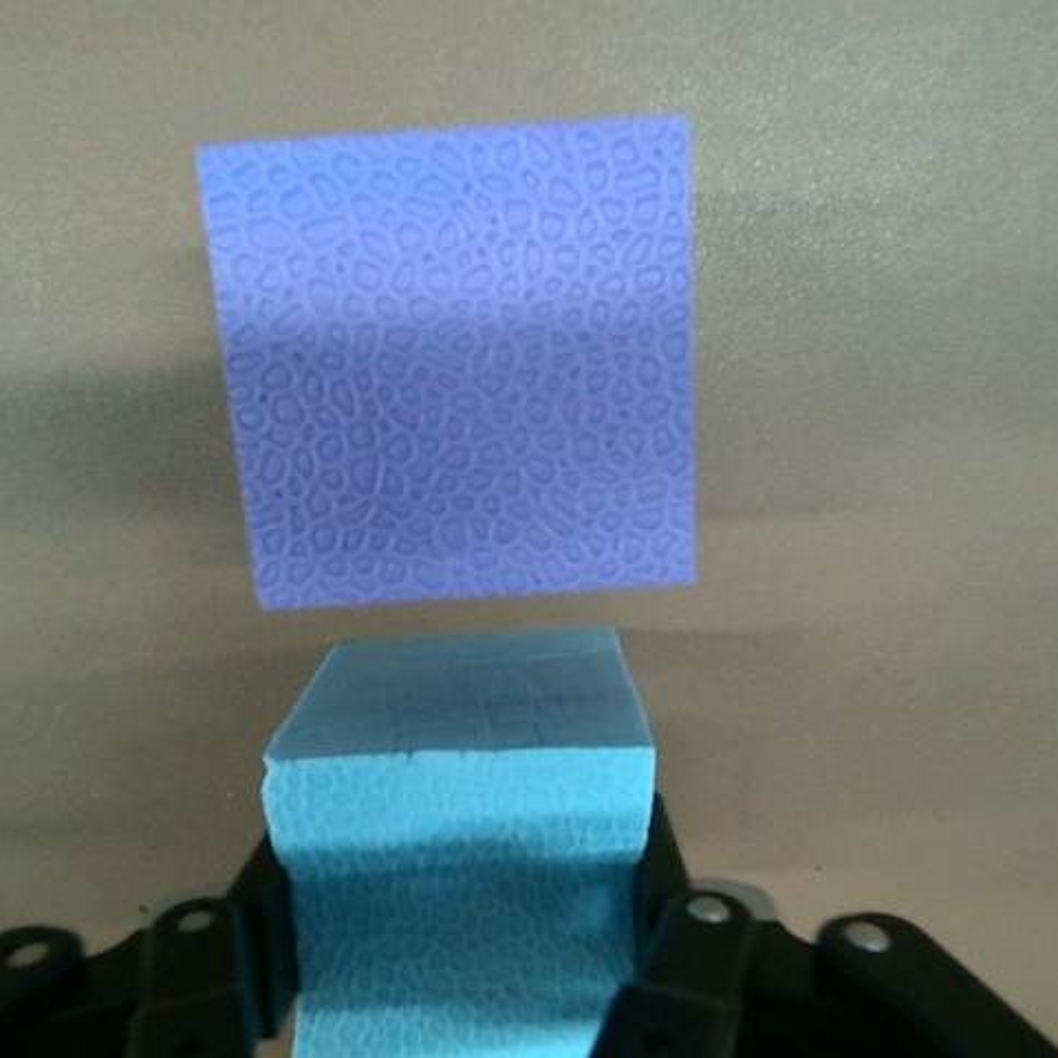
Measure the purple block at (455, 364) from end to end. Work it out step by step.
Actual size ≈ 5.7 cm
Edge pixels: (226, 378), (692, 350)
Apparent size = √((692 − 226)² + (378 − 350)²) = 467 px
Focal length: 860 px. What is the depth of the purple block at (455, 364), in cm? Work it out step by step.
Distance from the camera = focal length × actual size ÷ apparent size = 860 × 5.7 ÷ 467 = 10.5 cm
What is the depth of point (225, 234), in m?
0.100
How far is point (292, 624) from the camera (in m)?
0.181
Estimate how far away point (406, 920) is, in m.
0.129
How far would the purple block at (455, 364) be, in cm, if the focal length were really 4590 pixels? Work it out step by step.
Distance from the camera = focal length × actual size ÷ apparent size = 4590 × 5.7 ÷ 467 = 56.0 cm
